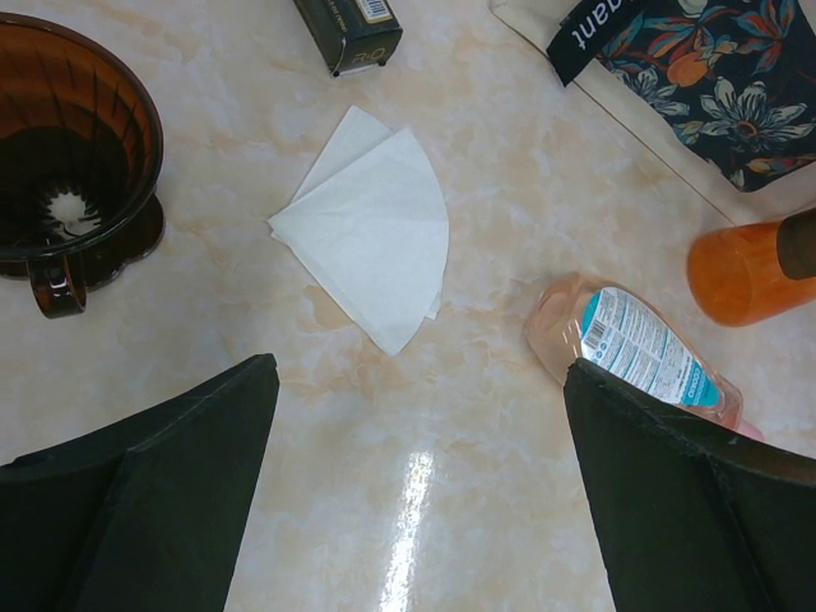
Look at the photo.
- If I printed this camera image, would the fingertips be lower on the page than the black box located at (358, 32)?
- Yes.
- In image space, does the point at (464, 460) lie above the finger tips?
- No.
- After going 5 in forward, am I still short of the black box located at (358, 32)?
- Yes.
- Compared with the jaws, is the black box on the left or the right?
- Left.
